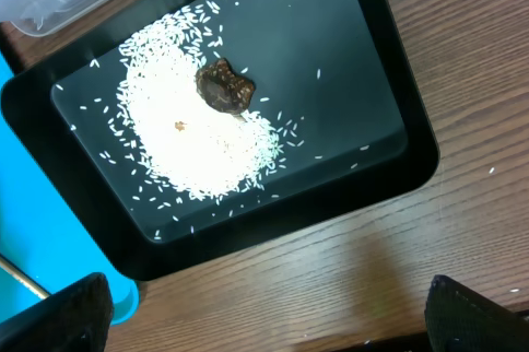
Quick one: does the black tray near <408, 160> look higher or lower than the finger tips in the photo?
Higher.
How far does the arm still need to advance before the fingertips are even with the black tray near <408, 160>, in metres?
Approximately 0.175 m.
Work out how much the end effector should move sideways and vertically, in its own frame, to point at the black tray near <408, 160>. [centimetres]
10.6 cm right, then 3.8 cm down.
